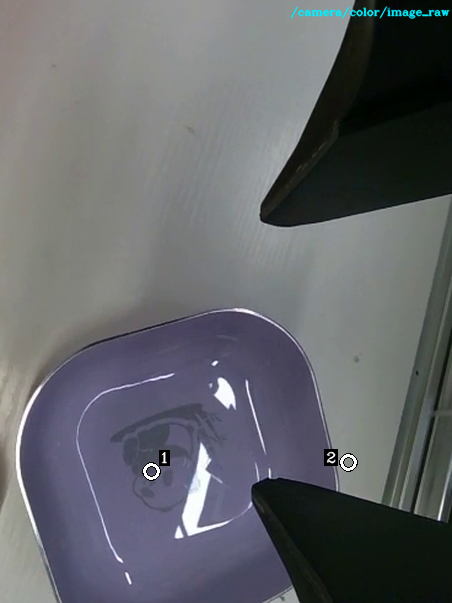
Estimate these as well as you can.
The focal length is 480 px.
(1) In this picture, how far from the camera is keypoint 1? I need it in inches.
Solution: I'd say 9.4 inches.
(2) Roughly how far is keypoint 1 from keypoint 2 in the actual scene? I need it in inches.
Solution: Roughly 4.8 inches in a straight line.
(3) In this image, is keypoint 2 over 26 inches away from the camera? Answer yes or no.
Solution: No.
